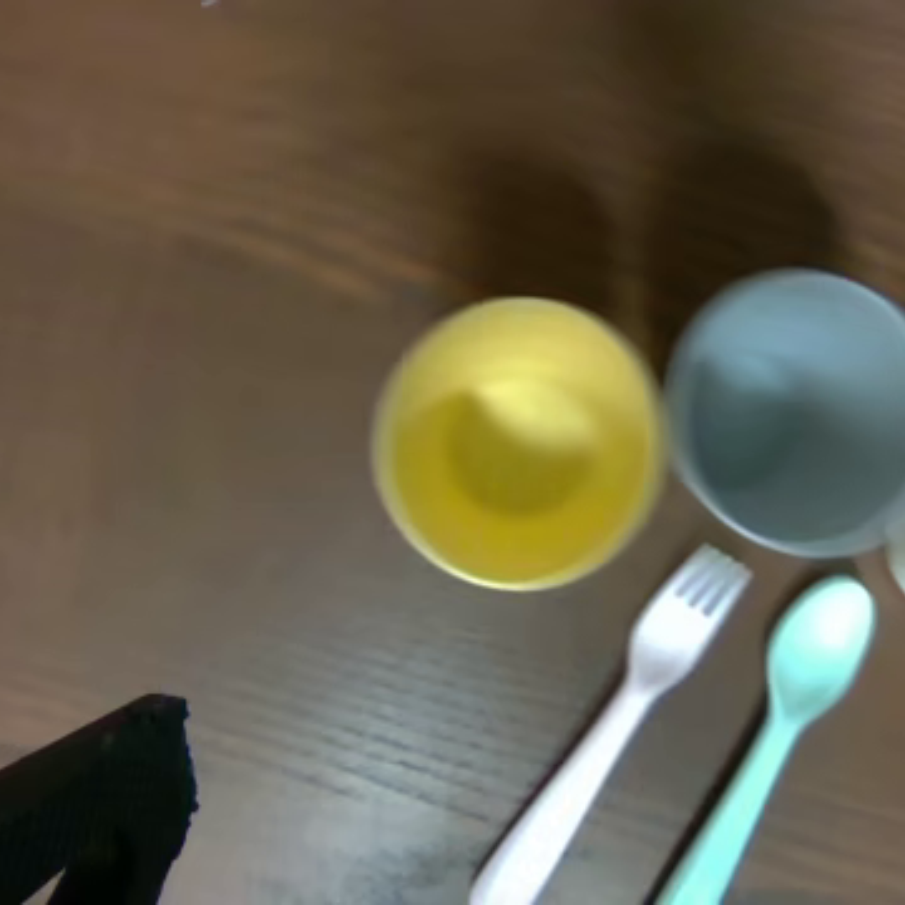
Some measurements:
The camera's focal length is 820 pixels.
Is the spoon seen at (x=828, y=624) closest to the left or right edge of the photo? Right
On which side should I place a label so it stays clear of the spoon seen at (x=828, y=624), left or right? Left
